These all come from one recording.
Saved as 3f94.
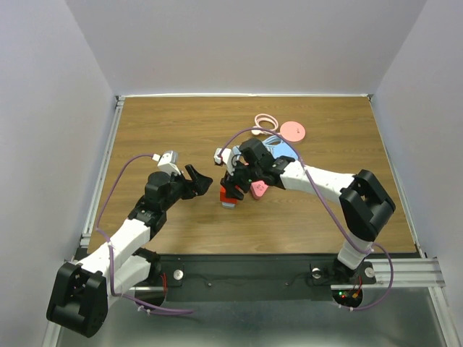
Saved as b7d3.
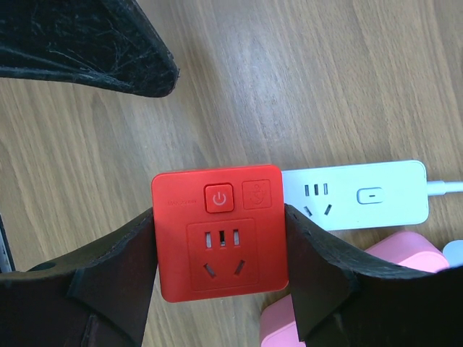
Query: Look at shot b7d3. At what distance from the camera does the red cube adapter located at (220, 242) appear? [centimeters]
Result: Around 12.9 cm
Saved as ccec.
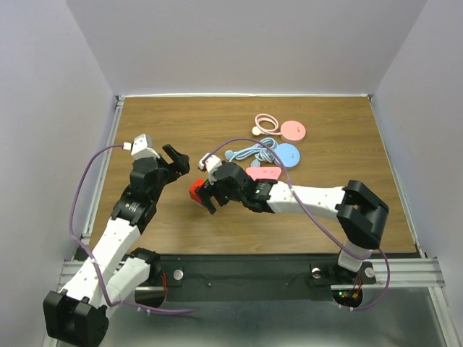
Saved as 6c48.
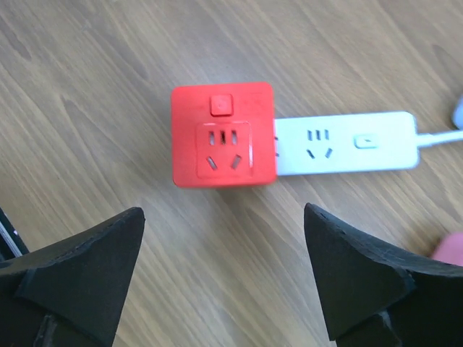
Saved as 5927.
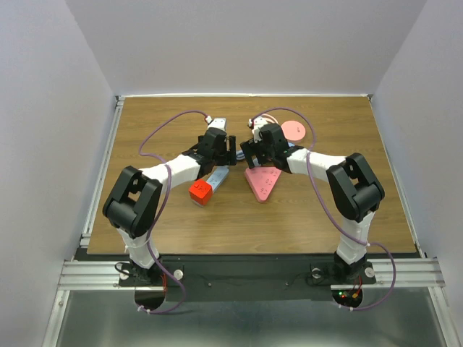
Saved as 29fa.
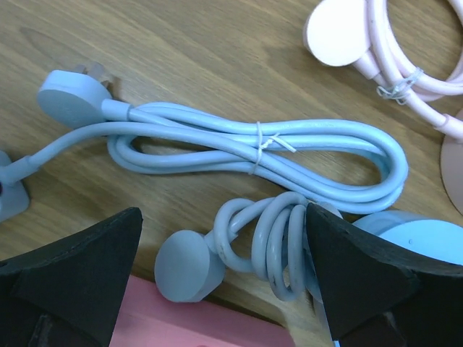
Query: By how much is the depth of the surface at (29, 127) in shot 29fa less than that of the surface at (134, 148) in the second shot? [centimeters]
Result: 5.2 cm
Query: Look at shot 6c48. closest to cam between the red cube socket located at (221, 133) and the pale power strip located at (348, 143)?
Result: The red cube socket
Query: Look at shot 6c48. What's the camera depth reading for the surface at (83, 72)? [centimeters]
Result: Around 25.9 cm
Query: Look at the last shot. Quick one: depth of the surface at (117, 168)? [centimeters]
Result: Around 18.2 cm
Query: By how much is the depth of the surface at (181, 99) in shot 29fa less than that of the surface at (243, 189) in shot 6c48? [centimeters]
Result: 6.2 cm
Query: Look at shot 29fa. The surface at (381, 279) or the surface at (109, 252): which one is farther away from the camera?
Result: The surface at (109, 252)
